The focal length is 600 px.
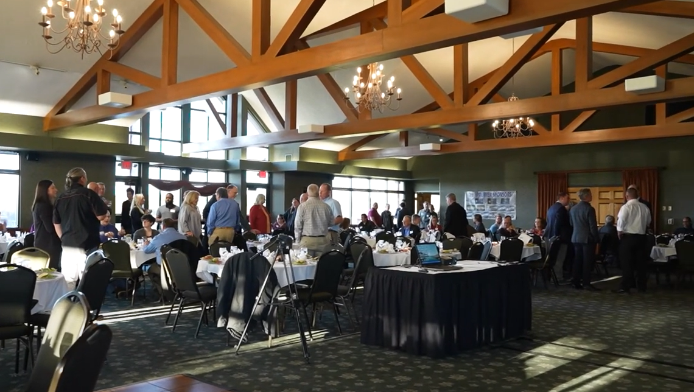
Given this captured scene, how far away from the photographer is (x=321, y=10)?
1049 centimetres

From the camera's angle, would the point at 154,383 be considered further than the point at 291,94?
No

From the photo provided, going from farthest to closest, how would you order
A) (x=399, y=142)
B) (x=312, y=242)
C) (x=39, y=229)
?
(x=399, y=142)
(x=312, y=242)
(x=39, y=229)

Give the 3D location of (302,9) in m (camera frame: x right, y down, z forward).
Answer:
(-0.50, -2.12, 6.82)

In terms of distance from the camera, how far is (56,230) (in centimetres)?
570

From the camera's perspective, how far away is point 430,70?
13445 millimetres

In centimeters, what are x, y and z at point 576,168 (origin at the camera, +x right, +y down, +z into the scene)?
(633, -75, 1650)

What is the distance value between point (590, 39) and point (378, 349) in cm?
598

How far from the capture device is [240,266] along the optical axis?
17.5 ft

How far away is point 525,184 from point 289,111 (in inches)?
331

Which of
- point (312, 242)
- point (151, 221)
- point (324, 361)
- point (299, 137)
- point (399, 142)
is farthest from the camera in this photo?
point (399, 142)

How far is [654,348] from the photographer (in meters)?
5.55

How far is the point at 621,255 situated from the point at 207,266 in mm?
6257

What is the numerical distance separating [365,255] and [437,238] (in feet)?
15.8

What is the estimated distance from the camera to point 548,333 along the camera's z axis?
612 centimetres

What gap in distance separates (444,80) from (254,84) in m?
7.67

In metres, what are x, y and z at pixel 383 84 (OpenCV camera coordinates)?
(0.81, -2.49, 13.44)

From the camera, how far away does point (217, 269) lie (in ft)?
19.4

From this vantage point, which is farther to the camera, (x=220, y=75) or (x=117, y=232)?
(x=117, y=232)

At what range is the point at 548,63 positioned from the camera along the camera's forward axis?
14961 mm

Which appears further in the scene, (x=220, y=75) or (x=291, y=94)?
(x=291, y=94)

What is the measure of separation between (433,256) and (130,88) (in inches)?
337

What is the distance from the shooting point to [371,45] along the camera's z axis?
19.5ft
